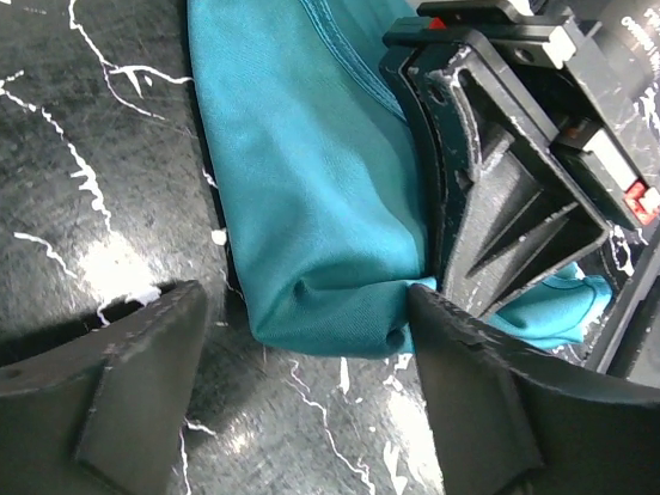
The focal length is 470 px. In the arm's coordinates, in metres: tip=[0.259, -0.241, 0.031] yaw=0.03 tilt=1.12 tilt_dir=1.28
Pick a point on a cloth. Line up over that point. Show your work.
Cloth: at (307, 136)
Spot straight below the gripper: (297, 297)
Error right in the picture ~ 0.005 m
Error up in the picture ~ 0.058 m
Picture right, in the arm's axes = (cos(yaw), sin(yaw)) = (cos(0.03), sin(0.03)) = (1.000, 0.030)
Picture up, in the arm's axes = (-sin(yaw), cos(yaw)) = (-0.030, 1.000)
Move = error right * picture right + error up * picture up = 0.005 * (1.000, 0.030) + 0.058 * (-0.030, 1.000) = (0.003, 0.058) m
Goal = tip + move = (0.259, -0.241) + (0.003, 0.058) = (0.262, -0.183) m
Length of the move = sqrt(0.003**2 + 0.058**2) = 0.058 m
Lined up to begin with (within 0.02 m)? 0.058 >= 0.02, so no
